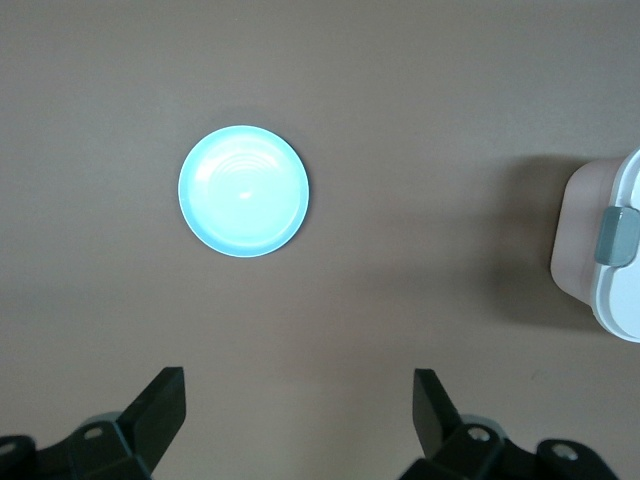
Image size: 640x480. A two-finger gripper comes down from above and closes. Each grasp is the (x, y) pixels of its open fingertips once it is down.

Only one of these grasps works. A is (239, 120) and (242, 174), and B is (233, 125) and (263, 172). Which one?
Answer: A

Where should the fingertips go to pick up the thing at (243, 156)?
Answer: [[248, 121], [249, 176]]

